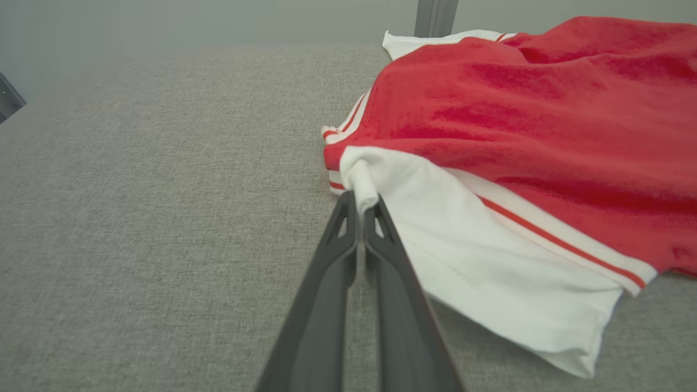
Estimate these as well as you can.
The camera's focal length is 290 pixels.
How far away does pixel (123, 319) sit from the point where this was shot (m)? roughly 0.130 metres
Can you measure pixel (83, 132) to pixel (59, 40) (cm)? roughly 62.6 centimetres
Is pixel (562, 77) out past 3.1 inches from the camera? yes
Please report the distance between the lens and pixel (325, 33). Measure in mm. roughly 606 millimetres
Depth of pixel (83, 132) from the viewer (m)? roughly 0.221 metres
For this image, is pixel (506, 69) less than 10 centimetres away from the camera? no
